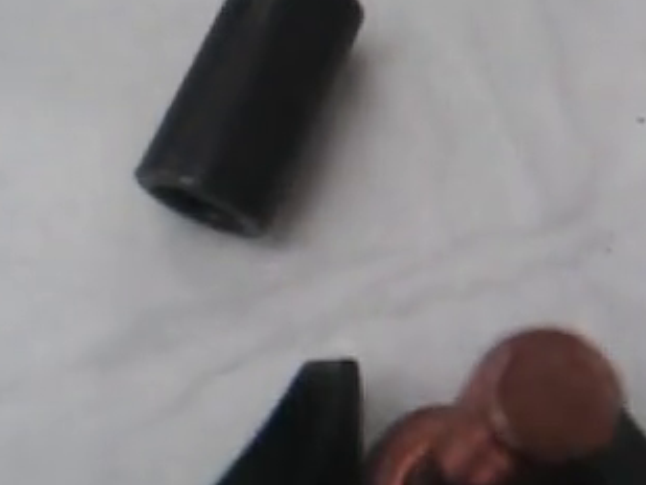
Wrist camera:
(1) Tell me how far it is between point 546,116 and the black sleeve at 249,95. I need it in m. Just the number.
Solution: 0.044
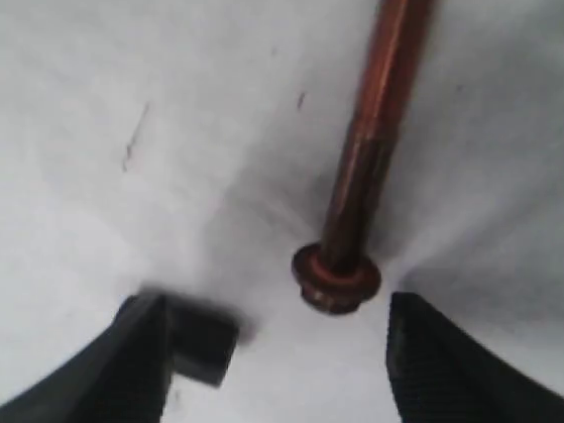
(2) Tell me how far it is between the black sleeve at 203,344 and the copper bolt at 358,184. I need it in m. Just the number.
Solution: 0.074
